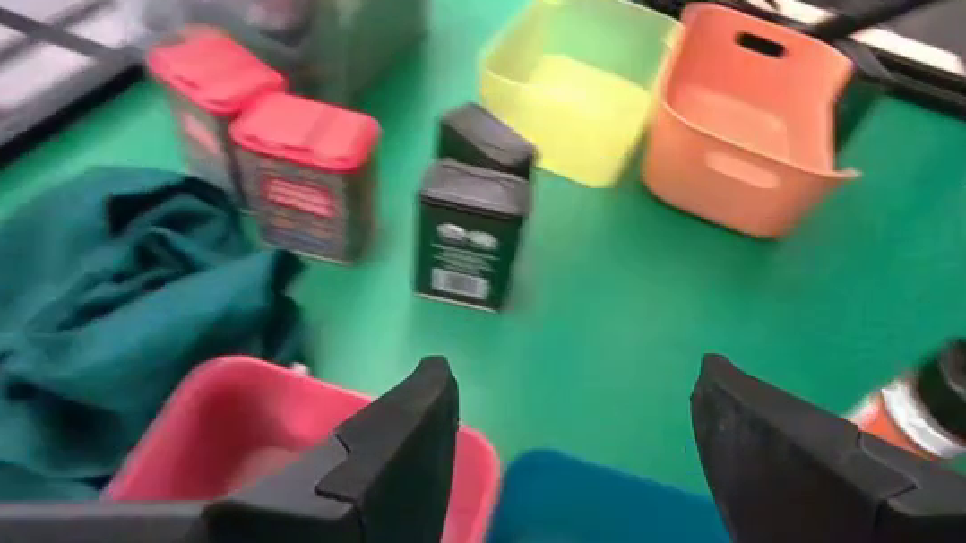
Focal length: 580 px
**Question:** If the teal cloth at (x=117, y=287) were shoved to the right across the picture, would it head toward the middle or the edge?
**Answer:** the middle

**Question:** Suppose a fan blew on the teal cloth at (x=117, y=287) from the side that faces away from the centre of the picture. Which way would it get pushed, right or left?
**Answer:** right

